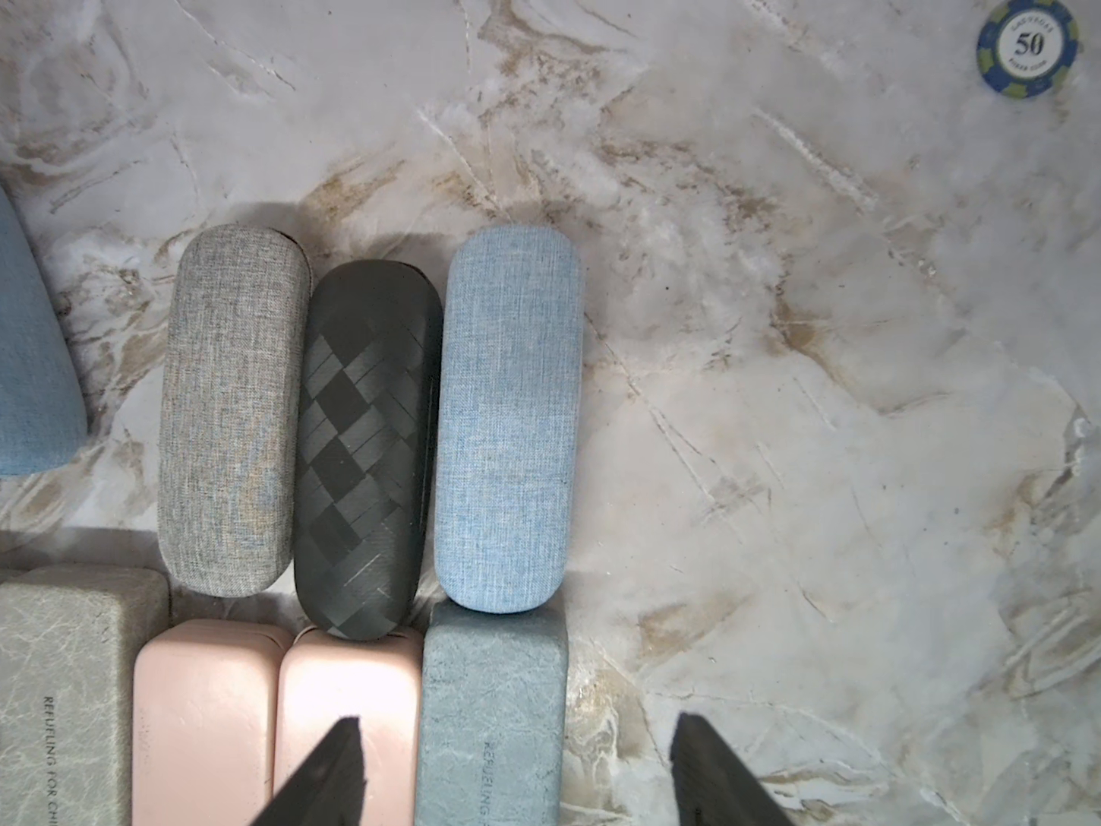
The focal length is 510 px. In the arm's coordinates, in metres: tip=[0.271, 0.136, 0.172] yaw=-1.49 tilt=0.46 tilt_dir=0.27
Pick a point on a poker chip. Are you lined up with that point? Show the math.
Poker chip: at (1028, 48)
Where the gripper would land: (551, 574)
Offset right in the picture ~ 0.209 m
Offset up in the picture ~ 0.219 m
Picture right, in the arm's axes = (cos(yaw), sin(yaw)) = (cos(-1.49), sin(-1.49)) = (0.081, -0.997)
Picture up, in the arm's axes = (-sin(yaw), cos(yaw)) = (0.997, 0.081)
Move = offset right * picture right + offset up * picture up = 0.209 * (0.081, -0.997) + 0.219 * (0.997, 0.081) = (0.235, -0.191) m
Goal = tip + move = (0.271, 0.136) + (0.235, -0.191) = (0.506, -0.055) m
Length of the move = sqrt(0.235**2 + (-0.191)**2) = 0.303 m
Lined up (within 0.02 m)? 0.303 >= 0.02, so no
